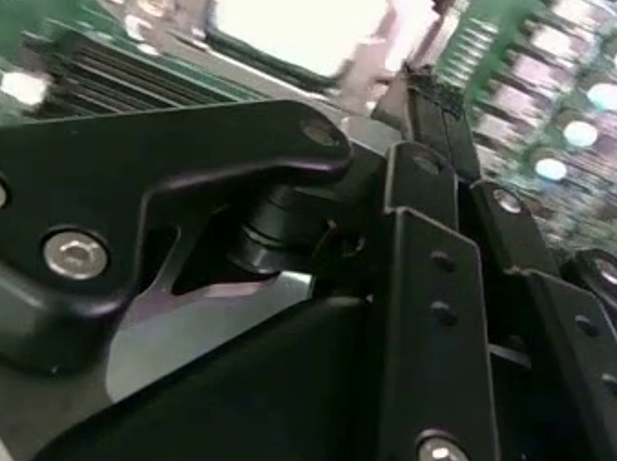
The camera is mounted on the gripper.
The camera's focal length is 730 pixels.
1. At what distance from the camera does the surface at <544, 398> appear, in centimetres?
Measured from the camera, the surface at <544, 398> is 8.7 centimetres away.
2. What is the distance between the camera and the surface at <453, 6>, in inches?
Along the camera's viewing axis, the surface at <453, 6> is 7.5 inches out.
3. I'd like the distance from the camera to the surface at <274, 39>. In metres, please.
The camera is separated from the surface at <274, 39> by 0.198 metres.
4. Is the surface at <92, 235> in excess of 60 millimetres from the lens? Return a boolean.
true
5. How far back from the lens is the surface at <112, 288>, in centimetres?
Measured from the camera, the surface at <112, 288> is 7.5 centimetres away.
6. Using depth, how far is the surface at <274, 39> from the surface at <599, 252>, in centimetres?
The segment joining the surface at <274, 39> and the surface at <599, 252> has a length of 11.1 centimetres.
